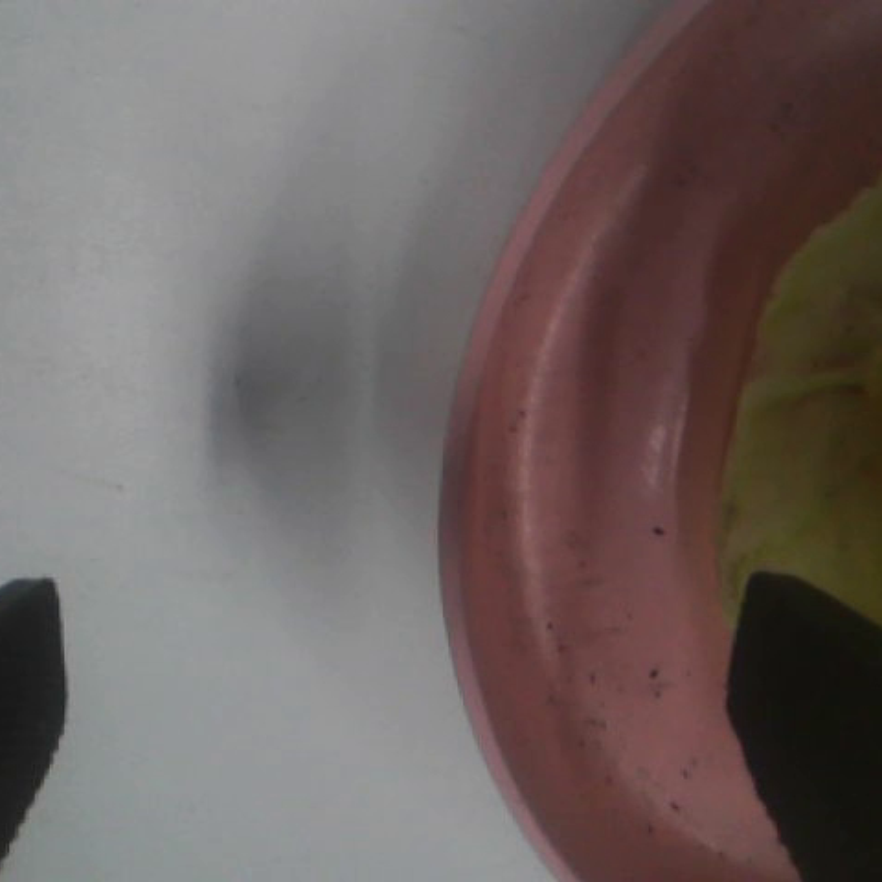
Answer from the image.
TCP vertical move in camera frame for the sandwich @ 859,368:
up
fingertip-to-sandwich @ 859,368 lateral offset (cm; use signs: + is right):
+7
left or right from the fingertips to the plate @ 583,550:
right
